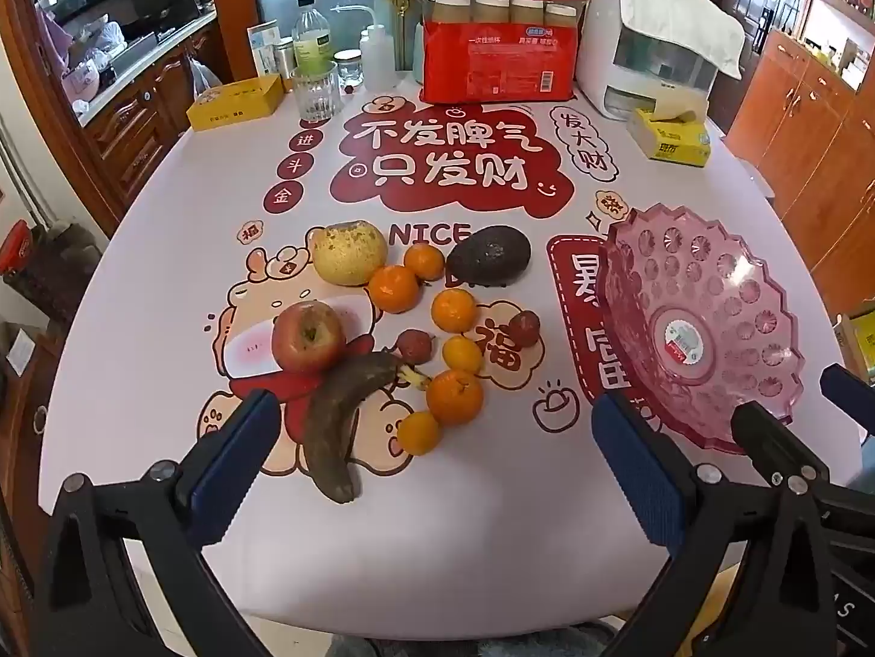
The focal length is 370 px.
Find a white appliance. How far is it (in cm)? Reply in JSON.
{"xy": [653, 48], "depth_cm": 45.0}
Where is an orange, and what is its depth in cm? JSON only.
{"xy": [456, 396], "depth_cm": 27.1}
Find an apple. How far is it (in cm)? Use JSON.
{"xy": [308, 334], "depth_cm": 28.5}
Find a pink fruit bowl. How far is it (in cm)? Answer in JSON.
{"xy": [704, 326], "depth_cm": 33.7}
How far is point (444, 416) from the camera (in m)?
0.27
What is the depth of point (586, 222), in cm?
42.7
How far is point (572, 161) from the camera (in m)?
0.50
